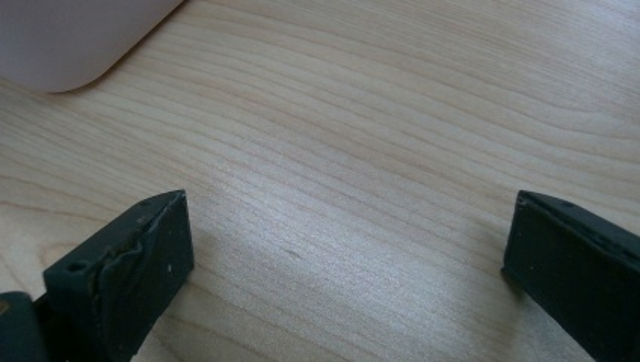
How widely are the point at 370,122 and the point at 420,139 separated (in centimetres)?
1.9

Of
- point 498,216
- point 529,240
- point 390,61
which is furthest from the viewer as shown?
point 390,61

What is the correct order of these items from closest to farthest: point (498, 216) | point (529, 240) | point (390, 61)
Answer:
1. point (529, 240)
2. point (498, 216)
3. point (390, 61)

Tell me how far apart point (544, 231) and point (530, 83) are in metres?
0.08

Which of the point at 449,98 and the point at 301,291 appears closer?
the point at 301,291

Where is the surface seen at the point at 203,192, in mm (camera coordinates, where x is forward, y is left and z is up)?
(109, 39, -4)

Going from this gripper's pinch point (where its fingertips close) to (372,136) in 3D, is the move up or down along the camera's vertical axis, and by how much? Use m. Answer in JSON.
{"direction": "up", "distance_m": 0.022}

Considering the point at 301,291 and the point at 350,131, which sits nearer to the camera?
the point at 301,291

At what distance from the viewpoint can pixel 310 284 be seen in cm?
9.7

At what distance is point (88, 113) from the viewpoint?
121 mm

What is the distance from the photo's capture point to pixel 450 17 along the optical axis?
144 millimetres

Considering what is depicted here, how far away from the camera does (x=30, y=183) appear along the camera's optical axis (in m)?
0.11

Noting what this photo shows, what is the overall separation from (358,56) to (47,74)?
113 millimetres

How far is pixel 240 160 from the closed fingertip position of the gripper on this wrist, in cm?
3.9

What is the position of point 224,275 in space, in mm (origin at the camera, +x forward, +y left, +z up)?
(98, 29, -28)

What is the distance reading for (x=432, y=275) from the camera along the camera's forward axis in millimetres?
98

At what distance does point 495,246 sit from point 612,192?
47 millimetres

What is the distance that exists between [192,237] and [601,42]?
17.9 centimetres

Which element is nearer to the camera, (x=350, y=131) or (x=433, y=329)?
(x=433, y=329)

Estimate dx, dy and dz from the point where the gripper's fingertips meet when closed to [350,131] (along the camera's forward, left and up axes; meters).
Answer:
(0.007, -0.003, 0.024)

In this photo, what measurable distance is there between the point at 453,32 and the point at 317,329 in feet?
0.42

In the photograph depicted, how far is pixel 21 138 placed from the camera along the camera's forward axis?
11.7 centimetres

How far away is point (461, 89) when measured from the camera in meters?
0.13

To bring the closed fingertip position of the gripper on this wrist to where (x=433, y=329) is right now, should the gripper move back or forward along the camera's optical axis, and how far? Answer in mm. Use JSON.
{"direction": "back", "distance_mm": 20}

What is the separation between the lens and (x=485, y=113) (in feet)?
0.40

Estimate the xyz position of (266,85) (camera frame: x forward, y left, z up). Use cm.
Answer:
(12.7, 2.1, 3.7)

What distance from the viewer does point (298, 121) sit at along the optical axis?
121 mm
